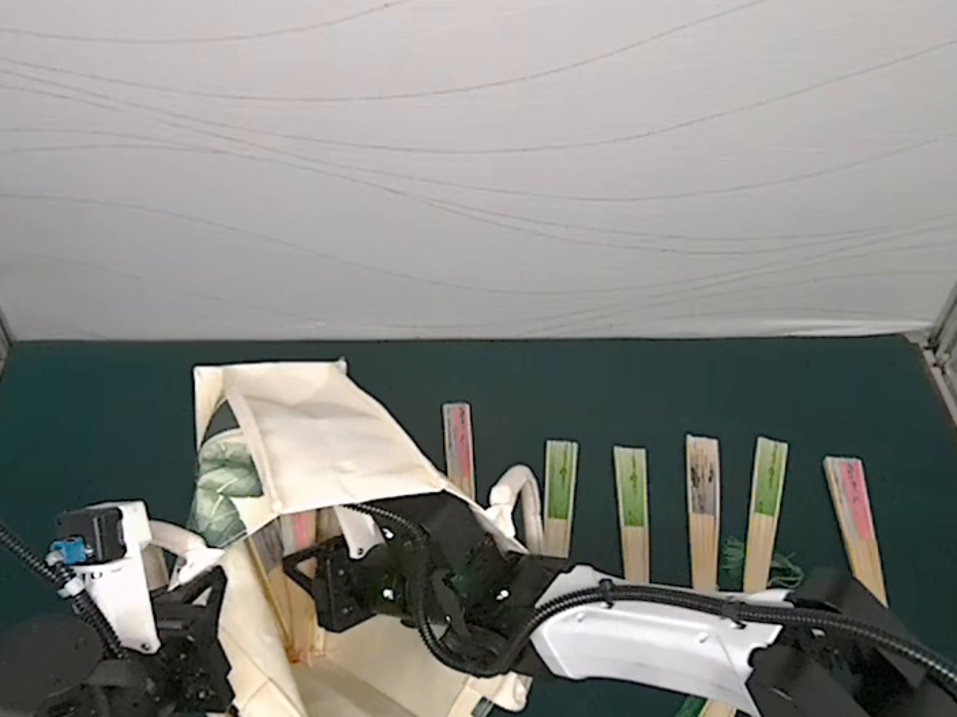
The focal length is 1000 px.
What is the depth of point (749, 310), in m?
1.237
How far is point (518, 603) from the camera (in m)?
0.691
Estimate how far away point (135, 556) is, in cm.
60.2
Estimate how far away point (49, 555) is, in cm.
56.5
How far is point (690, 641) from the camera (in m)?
0.579
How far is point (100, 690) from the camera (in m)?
0.514
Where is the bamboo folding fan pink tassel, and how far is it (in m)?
(700, 455), 1.125 m
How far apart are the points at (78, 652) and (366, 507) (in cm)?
21.9
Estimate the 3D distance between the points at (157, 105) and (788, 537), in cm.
79.6
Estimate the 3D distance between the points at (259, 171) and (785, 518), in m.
0.681
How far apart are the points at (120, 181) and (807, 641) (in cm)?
85.3
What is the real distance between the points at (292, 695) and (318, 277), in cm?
63.3
